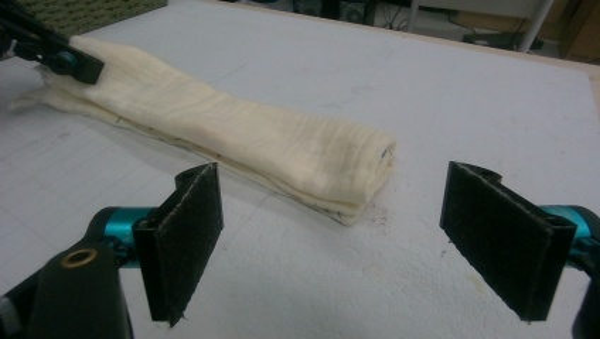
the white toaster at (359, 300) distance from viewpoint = not in this picture
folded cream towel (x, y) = (234, 139)
